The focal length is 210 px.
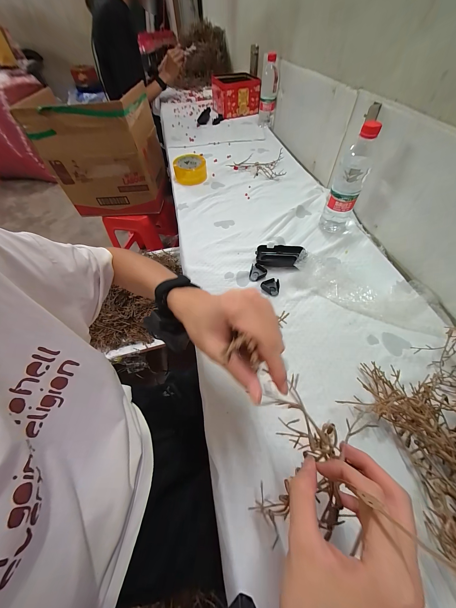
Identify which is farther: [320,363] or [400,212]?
[400,212]

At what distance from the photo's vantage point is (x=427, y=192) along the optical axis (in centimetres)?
42.0

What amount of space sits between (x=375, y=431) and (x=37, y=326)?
0.464 meters

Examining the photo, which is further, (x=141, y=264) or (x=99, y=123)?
(x=99, y=123)

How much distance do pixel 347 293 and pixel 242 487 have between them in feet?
1.250

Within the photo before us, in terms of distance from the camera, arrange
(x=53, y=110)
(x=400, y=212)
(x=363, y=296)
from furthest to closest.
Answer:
(x=53, y=110) > (x=400, y=212) > (x=363, y=296)

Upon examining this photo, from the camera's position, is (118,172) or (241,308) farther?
(118,172)

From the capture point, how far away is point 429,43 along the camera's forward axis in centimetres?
50.0

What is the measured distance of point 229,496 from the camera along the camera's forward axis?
278 mm

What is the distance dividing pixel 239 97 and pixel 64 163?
0.852 meters

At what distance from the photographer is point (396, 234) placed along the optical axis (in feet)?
1.654

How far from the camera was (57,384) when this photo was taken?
26.9 cm

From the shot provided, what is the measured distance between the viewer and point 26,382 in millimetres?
241

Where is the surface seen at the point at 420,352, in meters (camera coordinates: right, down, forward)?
(0.325, 0.082, 0.363)

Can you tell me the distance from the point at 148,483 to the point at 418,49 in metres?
1.094

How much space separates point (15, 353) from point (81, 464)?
176mm

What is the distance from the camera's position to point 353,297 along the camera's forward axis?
43.3 cm

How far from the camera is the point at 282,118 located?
90.5 centimetres

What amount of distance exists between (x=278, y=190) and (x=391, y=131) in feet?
0.954

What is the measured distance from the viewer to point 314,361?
36.9cm

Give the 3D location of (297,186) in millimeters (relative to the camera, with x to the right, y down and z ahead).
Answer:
(221, -374, 682)

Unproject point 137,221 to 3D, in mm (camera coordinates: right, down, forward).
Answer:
(-504, -459, 1200)

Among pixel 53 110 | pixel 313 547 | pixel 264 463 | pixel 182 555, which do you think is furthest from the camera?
pixel 53 110
